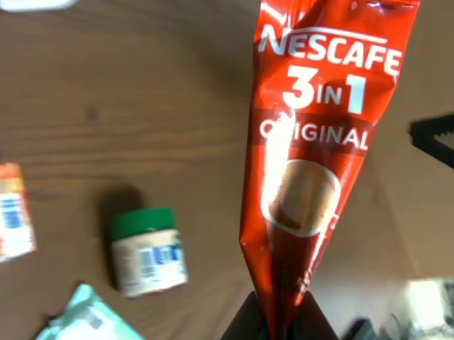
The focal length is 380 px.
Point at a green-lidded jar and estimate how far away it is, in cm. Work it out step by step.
Position in the image: (147, 246)
Edges: (139, 210), (154, 291)
Apparent span = √((154 - 139)² + (291 - 210)²) = 82 px
Actual span ≈ 8.1 cm
Depth = focal length × actual span / apparent span = 380 × 8.1 / 82 = 37.5 cm
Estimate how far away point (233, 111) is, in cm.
64.1
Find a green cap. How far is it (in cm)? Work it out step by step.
Position in the image: (134, 222)
Edges: (111, 228), (172, 214)
Apparent span = √((172 - 111)² + (228 - 214)²) = 63 px
Actual span ≈ 6.1 cm
Depth = focal length × actual span / apparent span = 380 × 6.1 / 63 = 36.8 cm
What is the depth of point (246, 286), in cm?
55.1
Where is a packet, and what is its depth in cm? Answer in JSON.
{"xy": [338, 12], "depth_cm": 7.9}
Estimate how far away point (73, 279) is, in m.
0.372
